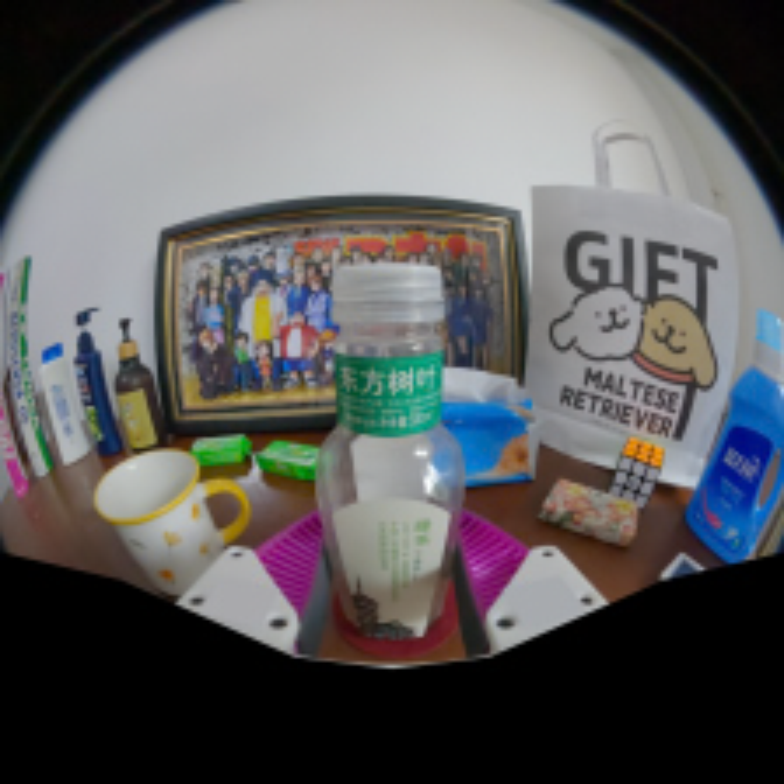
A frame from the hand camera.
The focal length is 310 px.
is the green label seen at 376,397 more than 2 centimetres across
Yes
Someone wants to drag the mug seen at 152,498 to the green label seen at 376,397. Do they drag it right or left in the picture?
Right
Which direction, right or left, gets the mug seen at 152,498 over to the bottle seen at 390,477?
Right
